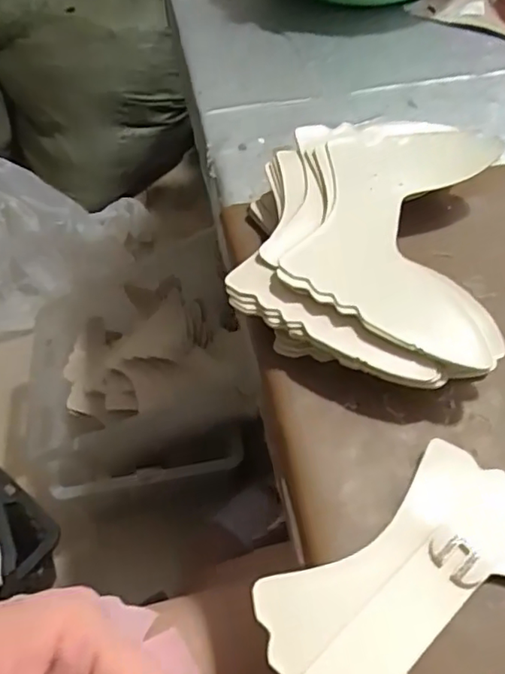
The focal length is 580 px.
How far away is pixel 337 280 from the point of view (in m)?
0.371

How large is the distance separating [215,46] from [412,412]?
1.624 feet

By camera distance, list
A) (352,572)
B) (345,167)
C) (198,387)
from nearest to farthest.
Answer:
1. (352,572)
2. (345,167)
3. (198,387)

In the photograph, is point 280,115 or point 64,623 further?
point 280,115

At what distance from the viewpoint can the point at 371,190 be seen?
41.9cm

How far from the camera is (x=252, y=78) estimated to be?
590 mm

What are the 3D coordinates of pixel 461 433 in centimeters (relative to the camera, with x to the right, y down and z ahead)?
(13.0, 5.9, 36.3)

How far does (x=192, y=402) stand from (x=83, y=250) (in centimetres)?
58.8

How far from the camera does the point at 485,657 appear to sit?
0.295m

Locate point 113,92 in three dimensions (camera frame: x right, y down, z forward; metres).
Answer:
(-0.307, -0.541, 1.258)

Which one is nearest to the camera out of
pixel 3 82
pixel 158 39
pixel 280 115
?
pixel 280 115

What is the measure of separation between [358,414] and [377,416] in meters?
0.013

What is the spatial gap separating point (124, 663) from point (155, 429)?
0.708 m

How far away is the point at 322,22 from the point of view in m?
0.657

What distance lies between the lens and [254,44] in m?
0.648

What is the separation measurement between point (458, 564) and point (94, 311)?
821 millimetres

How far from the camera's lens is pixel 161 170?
1525 mm

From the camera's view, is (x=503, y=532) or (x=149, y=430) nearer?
(x=503, y=532)

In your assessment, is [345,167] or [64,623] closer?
[64,623]

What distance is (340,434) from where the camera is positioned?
0.367 m

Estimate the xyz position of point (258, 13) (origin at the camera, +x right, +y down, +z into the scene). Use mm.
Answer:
(7, -389, 667)

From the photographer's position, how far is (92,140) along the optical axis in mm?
1344

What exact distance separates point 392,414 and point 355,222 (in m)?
0.132
